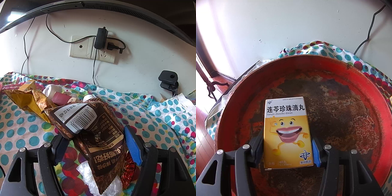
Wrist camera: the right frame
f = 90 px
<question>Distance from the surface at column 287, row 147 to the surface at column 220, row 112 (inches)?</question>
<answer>It's about 14.5 in.</answer>
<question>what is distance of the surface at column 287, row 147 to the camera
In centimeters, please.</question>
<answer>That's 8.4 cm.</answer>
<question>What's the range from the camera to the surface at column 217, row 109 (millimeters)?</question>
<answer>Its depth is about 315 mm.</answer>
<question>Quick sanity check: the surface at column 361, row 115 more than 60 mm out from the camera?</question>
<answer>yes</answer>
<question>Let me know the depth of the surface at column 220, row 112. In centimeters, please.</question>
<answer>Roughly 29.6 cm.</answer>
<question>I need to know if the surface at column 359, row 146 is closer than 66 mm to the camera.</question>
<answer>no</answer>
